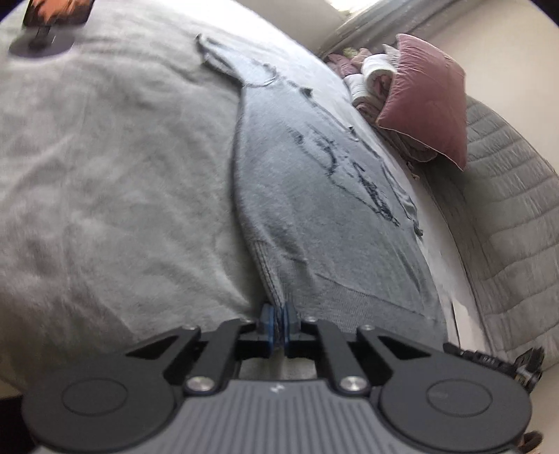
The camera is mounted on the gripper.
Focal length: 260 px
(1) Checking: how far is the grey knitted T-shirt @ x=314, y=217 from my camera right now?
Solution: 10.1in
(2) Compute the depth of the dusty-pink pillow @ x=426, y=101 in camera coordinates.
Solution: 30.1in
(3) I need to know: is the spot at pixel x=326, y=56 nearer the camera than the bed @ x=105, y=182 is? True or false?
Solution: false
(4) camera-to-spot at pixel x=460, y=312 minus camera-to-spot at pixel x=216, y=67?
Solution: 8.6in
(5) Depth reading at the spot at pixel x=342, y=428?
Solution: 1.9in
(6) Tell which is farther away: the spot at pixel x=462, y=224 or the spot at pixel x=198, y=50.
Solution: the spot at pixel x=462, y=224
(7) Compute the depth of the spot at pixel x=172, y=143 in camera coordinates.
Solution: 7.1in
